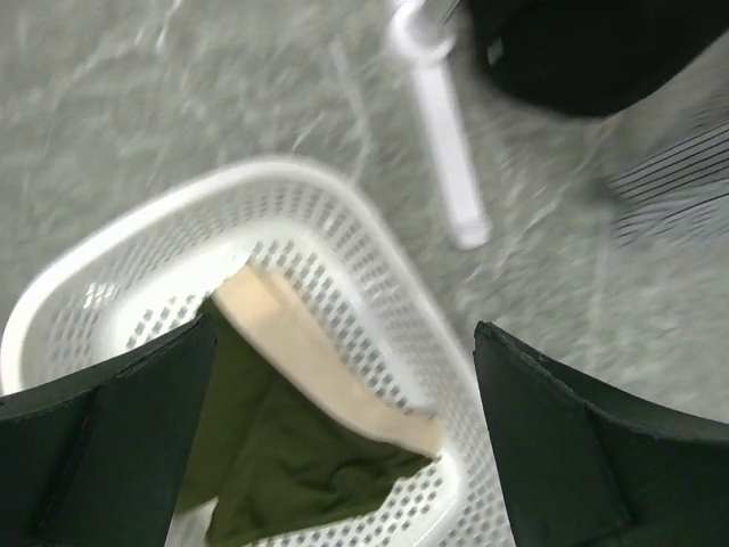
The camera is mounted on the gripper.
[request] Give the depth of the basket at (x=387, y=285) relative to the camera.
[reply] 32.4 cm
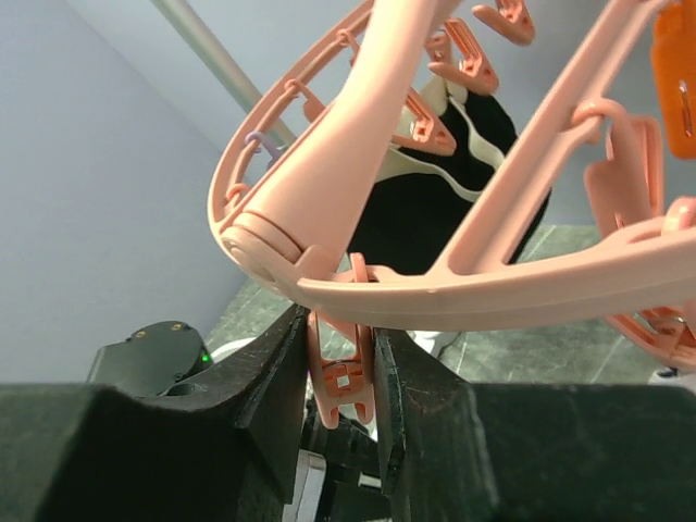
[request] Give the depth of the point at (x=248, y=16) relative to the camera.
[reply] 54.7 cm
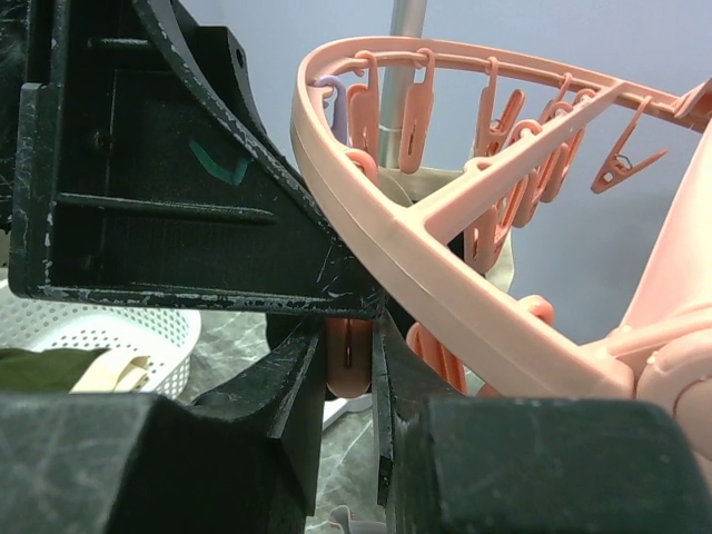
[request] Give the depth of the point at (x=609, y=68) relative to the camera.
[reply] 37.6 cm
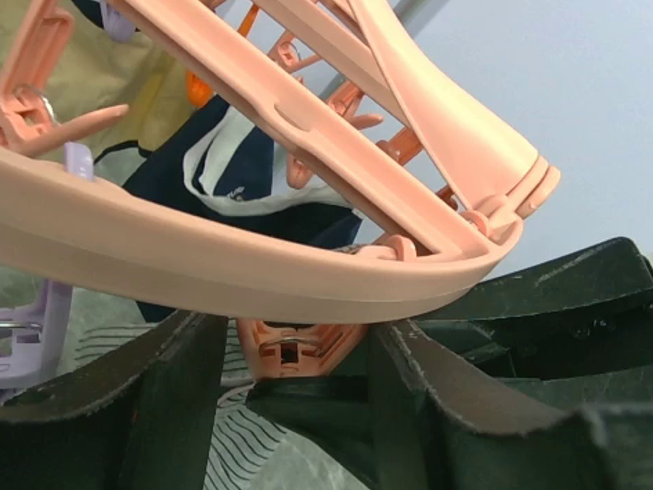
[request] Give the depth of the point at (x=270, y=355) relative to the camera.
[reply] 15.1 cm
